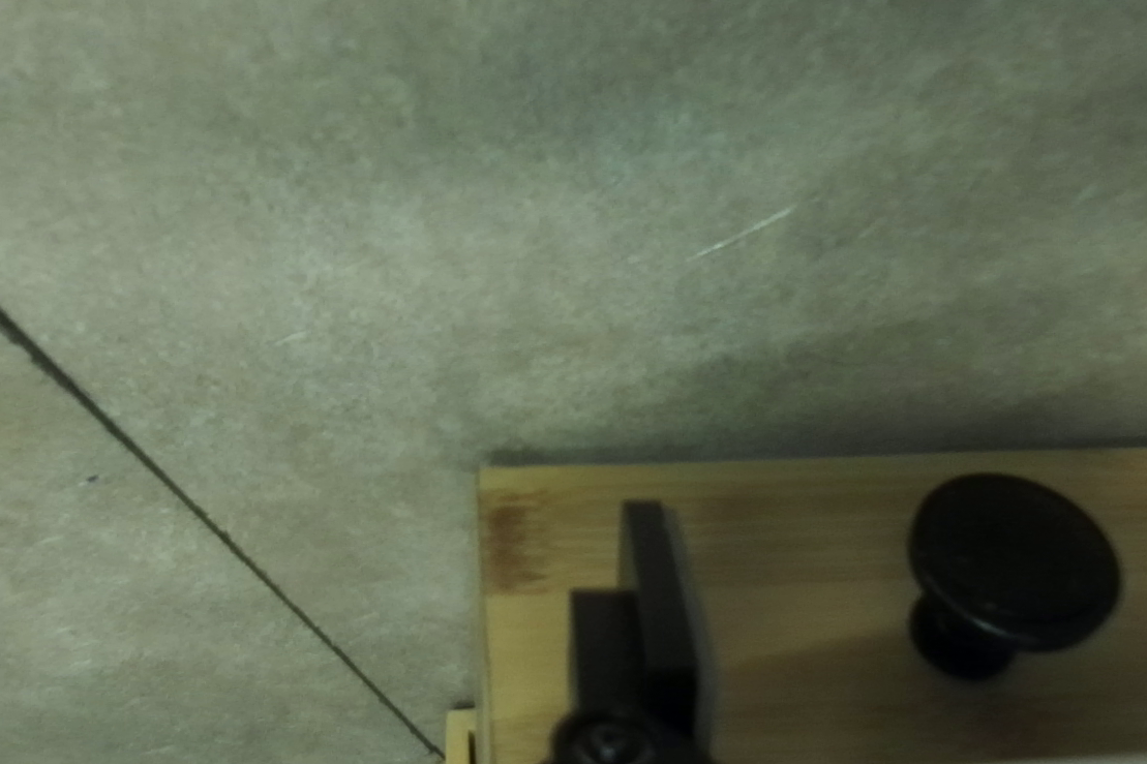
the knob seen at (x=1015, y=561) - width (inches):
1.2
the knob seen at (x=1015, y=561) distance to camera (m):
0.162
